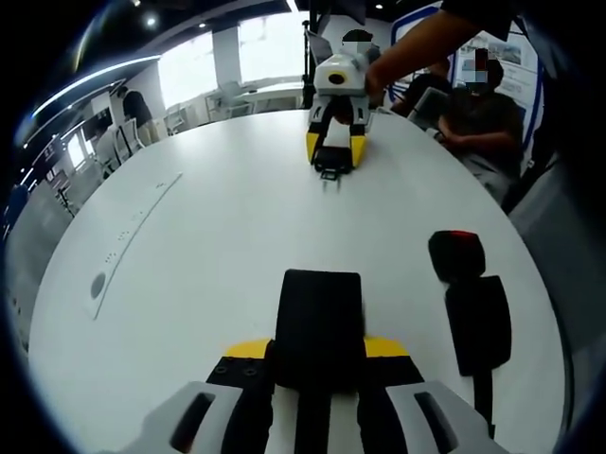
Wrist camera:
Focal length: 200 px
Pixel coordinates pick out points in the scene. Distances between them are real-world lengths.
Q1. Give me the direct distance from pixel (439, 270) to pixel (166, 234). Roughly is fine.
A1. 291 mm

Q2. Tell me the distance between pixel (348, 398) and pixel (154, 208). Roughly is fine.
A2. 334 mm

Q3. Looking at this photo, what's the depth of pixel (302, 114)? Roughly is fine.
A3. 522 mm

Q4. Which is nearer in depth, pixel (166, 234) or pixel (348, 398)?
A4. pixel (348, 398)

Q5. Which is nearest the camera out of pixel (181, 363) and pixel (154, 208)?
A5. pixel (181, 363)

